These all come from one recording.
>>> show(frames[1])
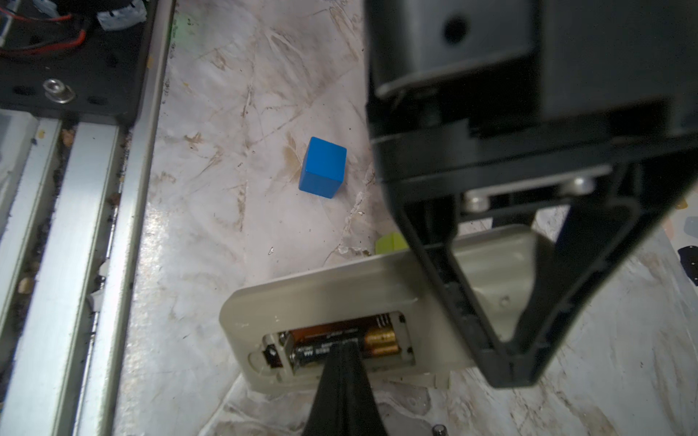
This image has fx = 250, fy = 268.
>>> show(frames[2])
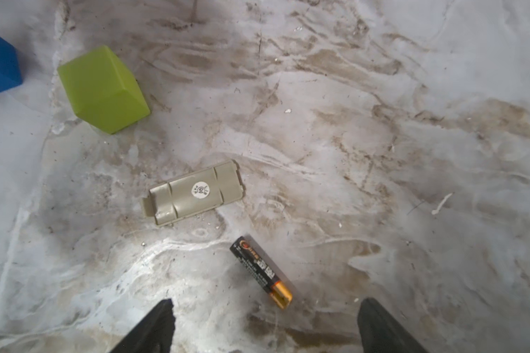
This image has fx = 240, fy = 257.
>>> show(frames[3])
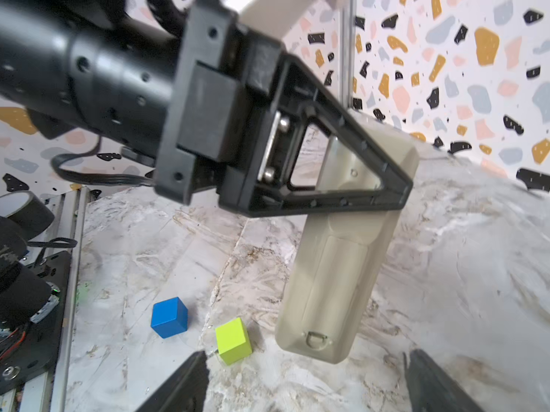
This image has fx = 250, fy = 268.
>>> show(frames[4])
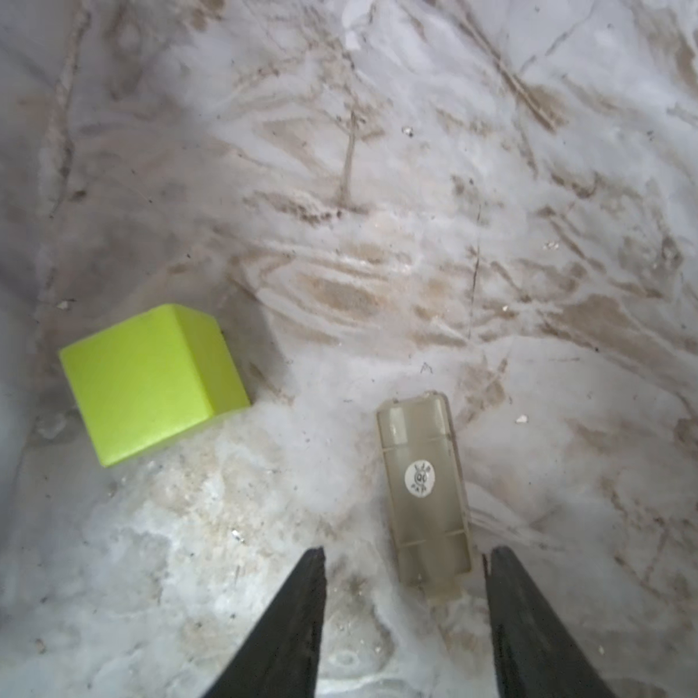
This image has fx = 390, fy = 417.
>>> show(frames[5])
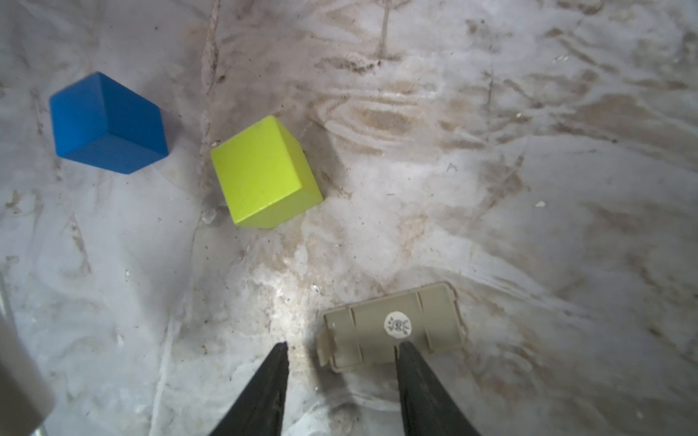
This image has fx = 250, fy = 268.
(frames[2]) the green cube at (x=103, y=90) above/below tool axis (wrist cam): up: 6.9 centimeters
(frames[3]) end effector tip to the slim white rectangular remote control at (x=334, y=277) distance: 5.1 centimeters
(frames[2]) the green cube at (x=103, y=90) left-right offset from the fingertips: left: 8.7 centimeters
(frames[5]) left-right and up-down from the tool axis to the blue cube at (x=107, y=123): left: 10.2 centimeters; up: 7.3 centimeters
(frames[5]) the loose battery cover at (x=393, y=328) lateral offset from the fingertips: right: 2.2 centimeters
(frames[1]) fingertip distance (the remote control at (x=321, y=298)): 2.3 centimeters
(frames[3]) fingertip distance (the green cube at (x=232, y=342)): 20.5 centimeters
